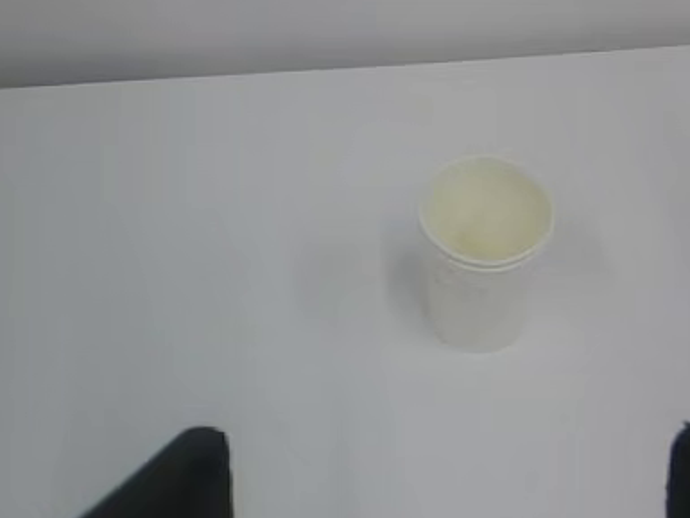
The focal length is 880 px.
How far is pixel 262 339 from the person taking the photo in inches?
19.34

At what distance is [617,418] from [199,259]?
25.6cm

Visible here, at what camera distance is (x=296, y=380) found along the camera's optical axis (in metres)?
0.473

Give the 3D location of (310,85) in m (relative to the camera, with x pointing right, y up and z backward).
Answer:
(-0.024, 0.125, -0.639)

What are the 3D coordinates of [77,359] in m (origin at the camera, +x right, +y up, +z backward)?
(-0.141, -0.053, -0.487)

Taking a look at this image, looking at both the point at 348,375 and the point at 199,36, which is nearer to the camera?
the point at 348,375

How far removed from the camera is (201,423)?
0.457 m

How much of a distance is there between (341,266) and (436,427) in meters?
0.122

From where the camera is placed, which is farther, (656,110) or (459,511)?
(656,110)

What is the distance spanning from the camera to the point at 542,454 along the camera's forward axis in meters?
0.435

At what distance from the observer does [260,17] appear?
0.645 m

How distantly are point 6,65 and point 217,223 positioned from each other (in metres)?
0.237

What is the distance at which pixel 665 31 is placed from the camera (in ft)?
2.203

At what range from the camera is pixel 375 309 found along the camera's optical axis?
1.648 ft

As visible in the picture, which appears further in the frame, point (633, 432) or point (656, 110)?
point (656, 110)

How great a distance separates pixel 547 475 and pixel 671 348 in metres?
0.109

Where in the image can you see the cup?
(486, 251)

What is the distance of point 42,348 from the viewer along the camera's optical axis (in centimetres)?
49.4
